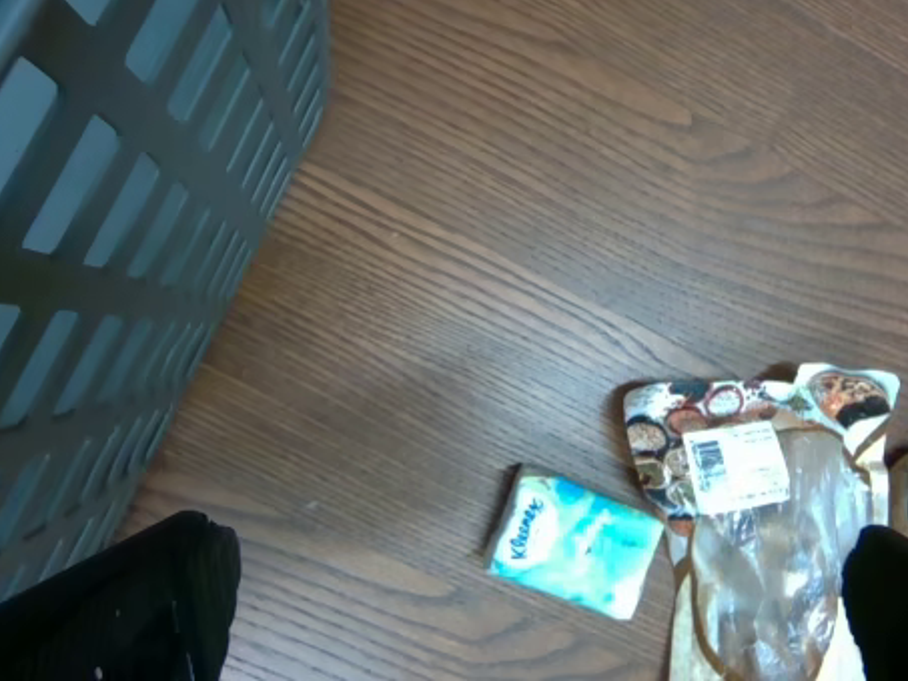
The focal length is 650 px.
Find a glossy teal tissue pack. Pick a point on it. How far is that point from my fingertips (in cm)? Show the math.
Where the fingertips would meet: pixel (527, 552), depth ~ 9.5 cm
Glossy teal tissue pack: pixel (574, 541), depth ~ 30.9 cm
Forward = object depth - fingertip depth = 30.9 - 9.5 = 21.4 cm
Right of the fingertips ~ 2.0 cm
Down from the fingertips ~ 7.1 cm
Distance = sqrt(forward**2 + right**2 + down**2) = sqrt(21.4**2 + 2.0**2 + 7.1**2) = 22.6 cm
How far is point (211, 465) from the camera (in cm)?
31.3
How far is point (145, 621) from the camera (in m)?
0.079
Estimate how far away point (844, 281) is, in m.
0.375
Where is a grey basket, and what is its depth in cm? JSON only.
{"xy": [111, 81], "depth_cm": 12.4}
